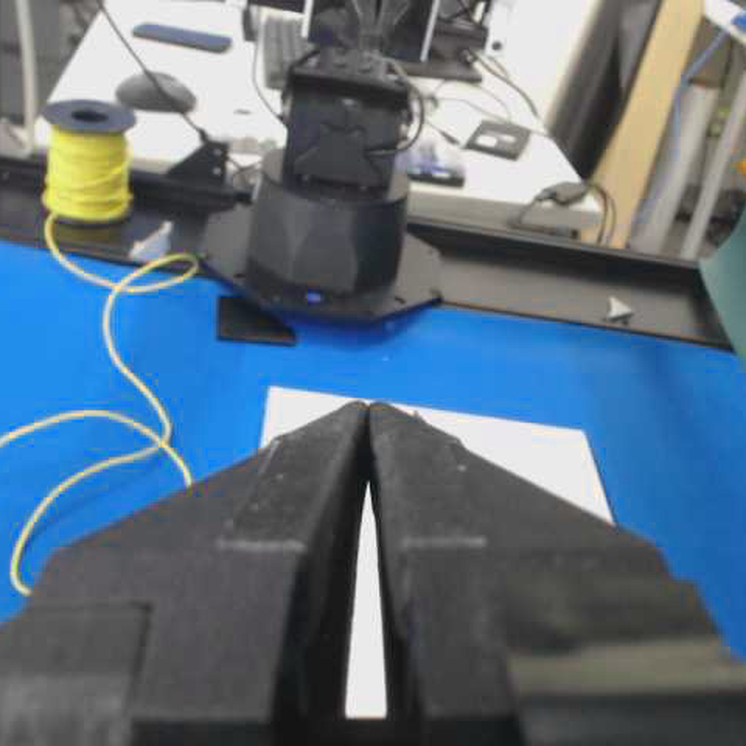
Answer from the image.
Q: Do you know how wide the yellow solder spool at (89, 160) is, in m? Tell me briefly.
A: The physical width of the yellow solder spool at (89, 160) comes out to 0.061 m.
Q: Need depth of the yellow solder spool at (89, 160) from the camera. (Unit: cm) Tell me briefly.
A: The z-distance from the camera to the yellow solder spool at (89, 160) is 76.5 cm.
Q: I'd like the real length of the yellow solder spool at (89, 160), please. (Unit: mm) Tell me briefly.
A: Measured end to end, the yellow solder spool at (89, 160) is approximately 100 mm.
